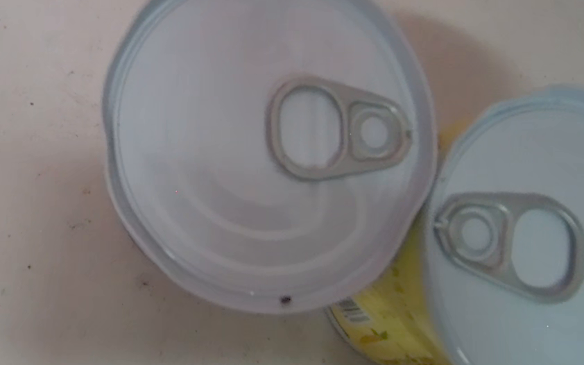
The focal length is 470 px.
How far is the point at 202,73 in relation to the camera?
0.102 m

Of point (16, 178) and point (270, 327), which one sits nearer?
point (16, 178)

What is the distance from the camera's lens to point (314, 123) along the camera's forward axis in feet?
0.359

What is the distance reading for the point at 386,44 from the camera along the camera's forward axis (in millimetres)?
117

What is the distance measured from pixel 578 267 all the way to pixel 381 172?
48 mm

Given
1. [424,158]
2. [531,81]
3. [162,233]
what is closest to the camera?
[162,233]

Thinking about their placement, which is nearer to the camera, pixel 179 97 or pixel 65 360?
pixel 179 97

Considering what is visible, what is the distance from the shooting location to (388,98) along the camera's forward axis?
0.116 metres

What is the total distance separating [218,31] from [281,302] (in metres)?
0.057

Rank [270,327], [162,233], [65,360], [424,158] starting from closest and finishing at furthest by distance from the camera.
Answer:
[162,233] → [424,158] → [65,360] → [270,327]

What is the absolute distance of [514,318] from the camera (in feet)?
0.400

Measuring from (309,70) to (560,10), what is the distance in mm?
150

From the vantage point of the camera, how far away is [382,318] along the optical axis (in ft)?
0.440

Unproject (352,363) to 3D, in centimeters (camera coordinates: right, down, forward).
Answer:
(1.8, 5.7, 17.0)

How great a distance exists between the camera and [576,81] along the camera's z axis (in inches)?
8.48

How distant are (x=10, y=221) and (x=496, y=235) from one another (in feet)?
0.445

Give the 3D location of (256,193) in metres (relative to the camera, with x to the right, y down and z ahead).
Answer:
(-0.008, 0.002, 0.104)

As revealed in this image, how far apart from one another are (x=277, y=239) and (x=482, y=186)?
5.0cm

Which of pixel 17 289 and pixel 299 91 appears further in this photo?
pixel 17 289

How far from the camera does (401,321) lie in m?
0.126

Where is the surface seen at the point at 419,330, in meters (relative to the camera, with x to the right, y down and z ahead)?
(0.027, 0.032, 0.121)

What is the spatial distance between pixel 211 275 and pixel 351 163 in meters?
0.039

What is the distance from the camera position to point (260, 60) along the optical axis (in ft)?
0.349
